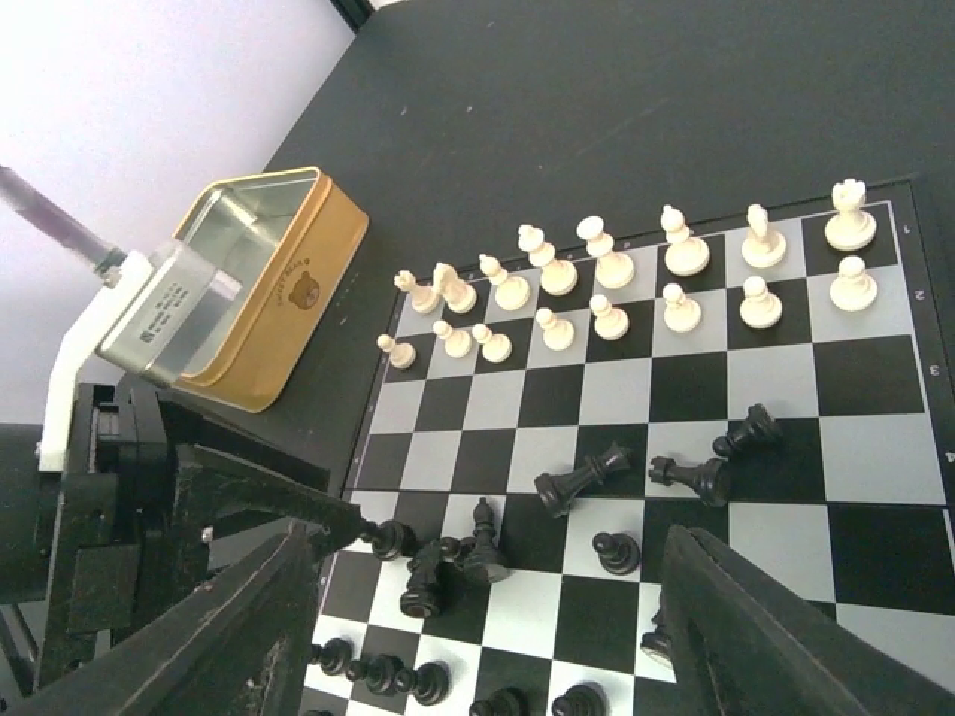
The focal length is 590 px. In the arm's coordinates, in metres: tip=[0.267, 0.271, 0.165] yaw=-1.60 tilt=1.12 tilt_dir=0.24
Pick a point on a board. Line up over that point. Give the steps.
Board: at (493, 636)
Where the gripper would land: (690, 663)
Gap right in the picture ≈ -0.076 m
Gap up in the picture ≈ 0.014 m
Picture right, in the arm's axes = (cos(yaw), sin(yaw)) = (cos(-1.60), sin(-1.60)) = (-0.029, -1.000)
Picture up, in the arm's axes = (-sin(yaw), cos(yaw)) = (1.000, -0.029)
Move = gap right × picture right + gap up × picture up = -0.076 × (-0.029, -1.000) + 0.014 × (1.000, -0.029) = (0.016, 0.076) m
Target = tip + move = (0.267, 0.271) + (0.016, 0.076) = (0.283, 0.347) m
Distance to move = √(0.016² + 0.076²) = 0.078 m
Lined up to begin with (within 0.02 m)? 0.078 ≥ 0.02, so no
